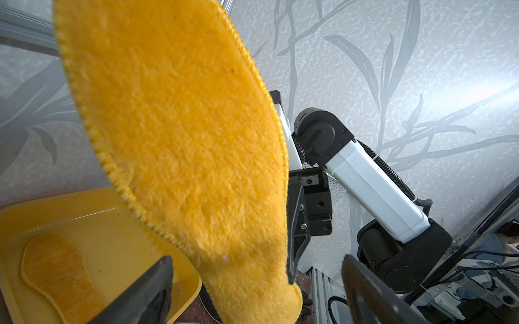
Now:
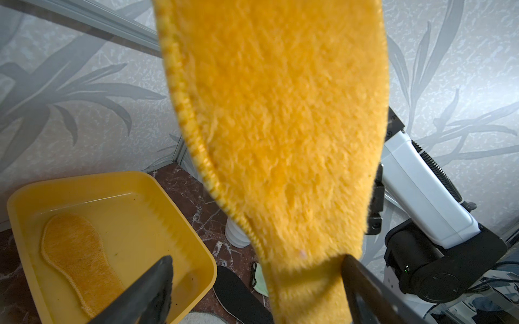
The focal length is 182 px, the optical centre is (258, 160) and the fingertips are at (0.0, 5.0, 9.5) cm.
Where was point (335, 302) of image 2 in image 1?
[268, 296]
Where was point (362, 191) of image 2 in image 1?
[272, 205]
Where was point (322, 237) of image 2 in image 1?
[242, 243]
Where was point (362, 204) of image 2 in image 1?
[275, 214]
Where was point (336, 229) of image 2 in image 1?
[255, 236]
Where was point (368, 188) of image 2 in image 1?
[279, 201]
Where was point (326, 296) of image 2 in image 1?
[257, 292]
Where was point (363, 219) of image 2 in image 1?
[280, 226]
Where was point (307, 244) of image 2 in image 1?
[230, 251]
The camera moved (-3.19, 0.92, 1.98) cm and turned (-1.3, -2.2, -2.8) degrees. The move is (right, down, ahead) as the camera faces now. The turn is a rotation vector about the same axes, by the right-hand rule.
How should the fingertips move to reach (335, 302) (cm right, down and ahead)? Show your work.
Match in image 1: (268, 296)
Lens distortion: small
Without the rotation = (268, 296) rotated by (1.3, 2.2, 2.8) degrees = (268, 290)
Disparity in x = 268 - 335 = -67 px
Pixels from centre = 268 - 258 = 10 px
Depth = (focal length * move right - pixels from centre * move ahead) / disparity = (182 * (-3.19) - 10 * 1.98) / (-67) = (-580.58 - 19.8) / (-67) = -600.38 / (-67) = 9.0 cm
Right of the camera: about 3.8 cm
Down from the camera: about 6.6 cm
Offset = (right, down, depth) - fingertips = (3.8, 6.6, 9.0) - (0.0, 5.0, 9.5) = (3.8, 1.6, -0.5) cm
Between the fingers? maybe
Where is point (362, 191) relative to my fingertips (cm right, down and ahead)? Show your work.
Match in image 1: (272, 205)
Lens distortion: small
Without the rotation = (272, 205) rotated by (1.3, 2.2, 2.8) degrees = (277, 202)
Disparity in x = 277 - 362 = -85 px
Pixels from centre = 277 - 258 = 19 px
Depth = (focal length * move right - pixels from centre * move ahead) / disparity = (182 * (-3.19) - 19 * 1.98) / (-85) = (-580.58 - 37.62) / (-85) = -618.2 / (-85) = 7.3 cm
Right of the camera = (x - centre x) * depth / focal length = (362 - 258) * 7.3 / 182 = 4.2 cm
Down from the camera = (y - centre y) * depth / focal length = (191 - 160) * 7.3 / 182 = 1.2 cm
Offset = (right, down, depth) - fingertips = (4.2, 1.2, 7.3) - (0.0, 5.0, 9.5) = (4.2, -3.8, -2.2) cm
Between the fingers? no
